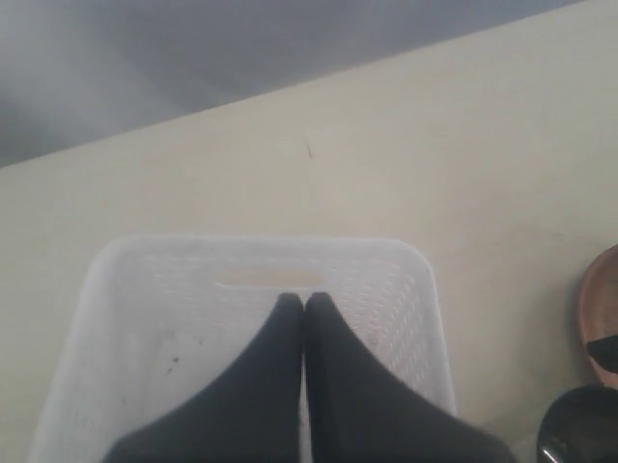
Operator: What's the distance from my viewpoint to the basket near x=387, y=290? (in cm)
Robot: Approximately 23.1 cm.
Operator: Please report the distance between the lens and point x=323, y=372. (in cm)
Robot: Approximately 7.8 cm.
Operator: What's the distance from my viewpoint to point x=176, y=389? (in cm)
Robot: Approximately 25.8 cm.
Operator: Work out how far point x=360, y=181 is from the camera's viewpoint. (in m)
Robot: Approximately 0.347 m.
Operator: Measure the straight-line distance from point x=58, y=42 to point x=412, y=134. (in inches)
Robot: Approximately 10.2 in.
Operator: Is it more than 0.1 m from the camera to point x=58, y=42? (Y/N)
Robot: Y.
